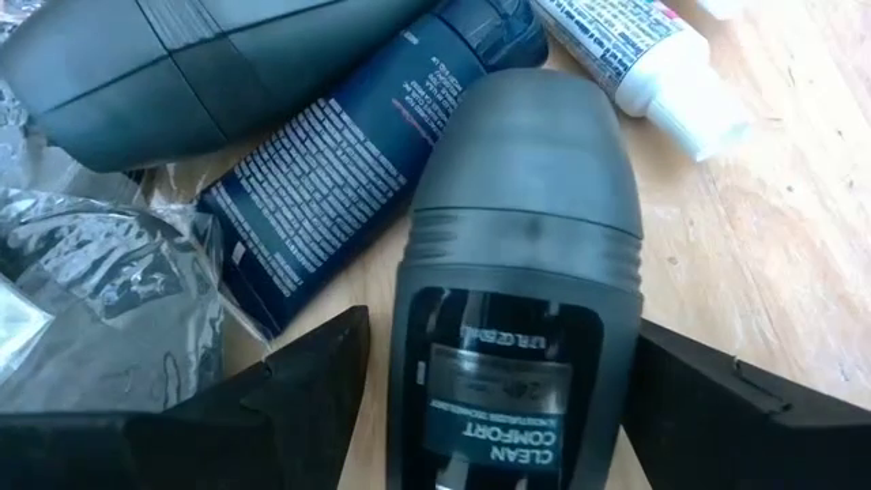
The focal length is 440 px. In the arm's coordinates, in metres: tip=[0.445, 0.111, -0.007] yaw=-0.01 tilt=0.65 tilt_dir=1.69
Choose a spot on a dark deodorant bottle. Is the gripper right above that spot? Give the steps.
Dark deodorant bottle: pixel (519, 294)
Where the gripper would land: (481, 322)
Offset right in the picture ≈ 0.006 m
Offset up in the picture ≈ 0.000 m
Picture right, in the arm's axes = (cos(yaw), sin(yaw)) = (cos(-0.01), sin(-0.01)) = (1.000, -0.010)
Picture up, in the arm's axes = (-sin(yaw), cos(yaw)) = (0.010, 1.000)
Move = offset right × picture right + offset up × picture up = 0.006 × (1.000, -0.010) + 0.000 × (0.010, 1.000) = (0.006, 0.000) m
Goal = tip + move = (0.445, 0.111) + (0.006, 0.000) = (0.451, 0.111) m
Distance to move = √(0.006² + 0.000²) = 0.006 m
Lined up (within 0.02 m)? 0.006 < 0.02, so yes
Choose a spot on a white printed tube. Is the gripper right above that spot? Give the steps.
White printed tube: pixel (636, 46)
Where the gripper would land: (481, 322)
Offset right in the picture ≈ 0.038 m
Offset up in the picture ≈ 0.063 m
Picture right, in the arm's axes = (cos(yaw), sin(yaw)) = (cos(-0.01), sin(-0.01)) = (1.000, -0.010)
Picture up, in the arm's axes = (-sin(yaw), cos(yaw)) = (0.010, 1.000)
Move = offset right × picture right + offset up × picture up = 0.038 × (1.000, -0.010) + 0.063 × (0.010, 1.000) = (0.039, 0.063) m
Goal = tip + move = (0.445, 0.111) + (0.039, 0.063) = (0.484, 0.174) m
Distance to move = √(0.039² + 0.063²) = 0.074 m
Lined up (within 0.02 m)? 0.074 ≥ 0.02, so no
